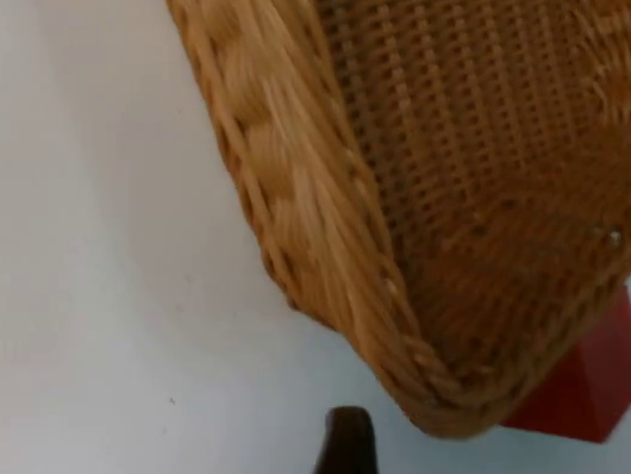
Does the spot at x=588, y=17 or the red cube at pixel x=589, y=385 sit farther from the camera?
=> The spot at x=588, y=17
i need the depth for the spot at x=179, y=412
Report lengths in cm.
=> About 21.4 centimeters
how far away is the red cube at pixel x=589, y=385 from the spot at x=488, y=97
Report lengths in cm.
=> About 12.2 centimeters
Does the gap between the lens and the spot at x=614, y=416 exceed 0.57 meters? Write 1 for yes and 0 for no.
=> 0
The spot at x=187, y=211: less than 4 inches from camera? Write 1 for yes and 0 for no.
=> 0
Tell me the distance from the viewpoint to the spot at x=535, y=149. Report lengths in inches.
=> About 12.8 inches
